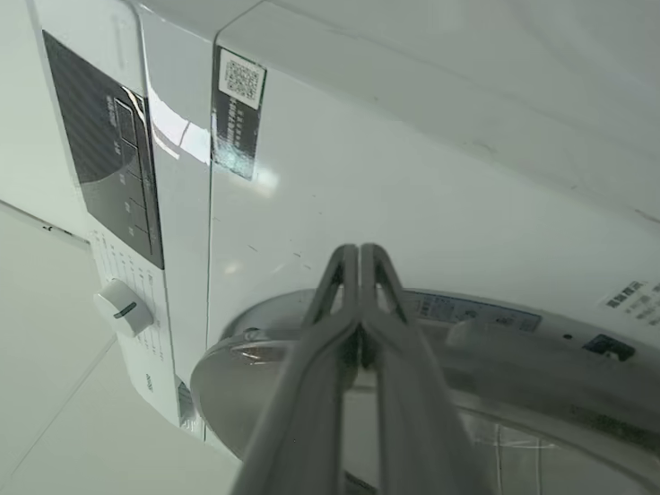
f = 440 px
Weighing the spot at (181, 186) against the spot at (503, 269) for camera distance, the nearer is the spot at (503, 269).
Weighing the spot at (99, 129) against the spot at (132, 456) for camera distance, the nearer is the spot at (99, 129).
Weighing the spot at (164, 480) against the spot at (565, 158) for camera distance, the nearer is the spot at (565, 158).
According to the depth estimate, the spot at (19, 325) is 144.9 cm from the camera.
